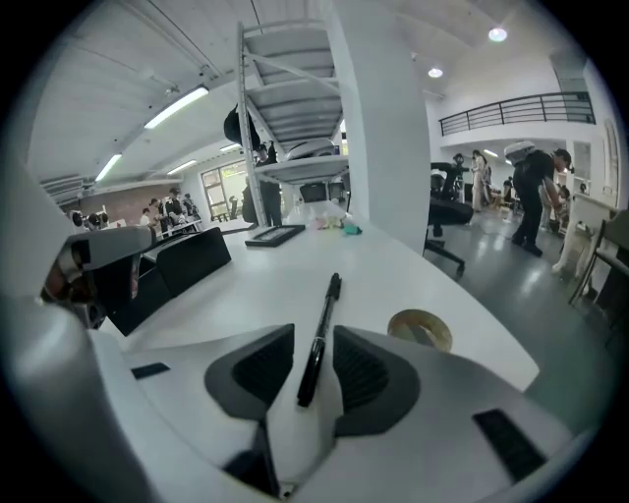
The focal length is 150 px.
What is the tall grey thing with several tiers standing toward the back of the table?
It is a shelving rack.
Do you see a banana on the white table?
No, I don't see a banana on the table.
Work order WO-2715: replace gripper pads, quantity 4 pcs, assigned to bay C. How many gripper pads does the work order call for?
The work order calls for 4 pcs.
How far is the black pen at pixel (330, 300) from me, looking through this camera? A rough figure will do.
0.16 m
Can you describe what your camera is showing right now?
A fisheye view shows my gripper's two jaws around a black pen on a white table, with shelving, chairs and several people in a bright workspace behind it.
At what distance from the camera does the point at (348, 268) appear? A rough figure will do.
0.23 m
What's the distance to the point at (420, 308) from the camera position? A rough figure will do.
0.14 m
